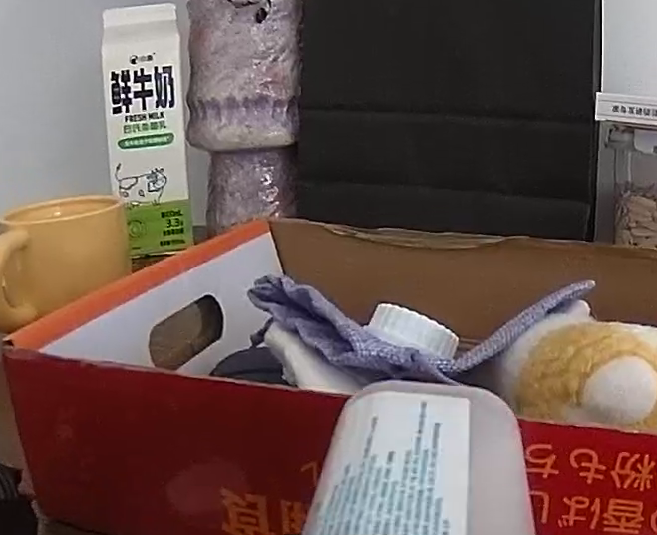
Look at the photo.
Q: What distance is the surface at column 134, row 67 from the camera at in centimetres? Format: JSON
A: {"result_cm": 63.9}
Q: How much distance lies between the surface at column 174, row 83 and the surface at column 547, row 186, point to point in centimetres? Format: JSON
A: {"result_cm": 33.8}
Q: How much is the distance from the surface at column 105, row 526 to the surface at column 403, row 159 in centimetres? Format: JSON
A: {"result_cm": 44.0}
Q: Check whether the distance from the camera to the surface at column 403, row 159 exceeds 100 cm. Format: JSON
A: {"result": false}
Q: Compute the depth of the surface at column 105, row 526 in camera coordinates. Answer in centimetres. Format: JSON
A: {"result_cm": 25.0}
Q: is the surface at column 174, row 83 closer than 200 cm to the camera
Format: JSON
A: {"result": true}
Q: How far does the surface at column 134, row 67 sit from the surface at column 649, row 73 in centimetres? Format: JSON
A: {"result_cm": 46.5}
